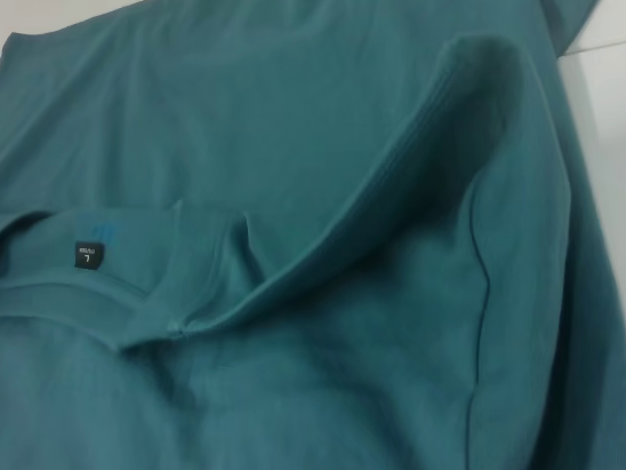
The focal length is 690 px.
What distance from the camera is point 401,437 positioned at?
232mm

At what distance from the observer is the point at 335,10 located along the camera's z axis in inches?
16.92

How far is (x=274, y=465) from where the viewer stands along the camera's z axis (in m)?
0.242

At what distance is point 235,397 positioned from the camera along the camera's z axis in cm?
27.2

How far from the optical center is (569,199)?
250mm

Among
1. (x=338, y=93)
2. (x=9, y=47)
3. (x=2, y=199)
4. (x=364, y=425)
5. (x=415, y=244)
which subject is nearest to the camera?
(x=364, y=425)

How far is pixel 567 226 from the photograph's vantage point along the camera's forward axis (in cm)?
24.6

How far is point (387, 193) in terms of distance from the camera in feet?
0.894

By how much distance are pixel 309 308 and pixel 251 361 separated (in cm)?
3.2

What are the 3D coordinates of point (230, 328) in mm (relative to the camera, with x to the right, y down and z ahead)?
(-35, 40, 296)

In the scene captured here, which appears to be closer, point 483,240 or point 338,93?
point 483,240

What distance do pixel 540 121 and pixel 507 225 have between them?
4.0cm

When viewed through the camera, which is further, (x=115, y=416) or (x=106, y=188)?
(x=106, y=188)

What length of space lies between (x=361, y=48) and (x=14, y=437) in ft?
0.875

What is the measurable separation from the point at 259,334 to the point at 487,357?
0.095m

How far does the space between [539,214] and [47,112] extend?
0.400m

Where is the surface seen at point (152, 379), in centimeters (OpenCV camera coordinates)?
(-6.9, 6.2, 30.0)

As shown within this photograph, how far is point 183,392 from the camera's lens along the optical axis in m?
0.288

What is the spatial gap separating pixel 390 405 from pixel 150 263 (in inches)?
6.39

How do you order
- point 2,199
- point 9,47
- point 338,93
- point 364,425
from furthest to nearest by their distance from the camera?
point 9,47, point 2,199, point 338,93, point 364,425

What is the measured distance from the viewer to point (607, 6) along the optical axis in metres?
0.331

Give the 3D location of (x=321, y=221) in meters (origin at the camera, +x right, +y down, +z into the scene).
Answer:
(0.004, -0.006, 0.318)

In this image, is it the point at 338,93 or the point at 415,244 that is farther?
the point at 338,93
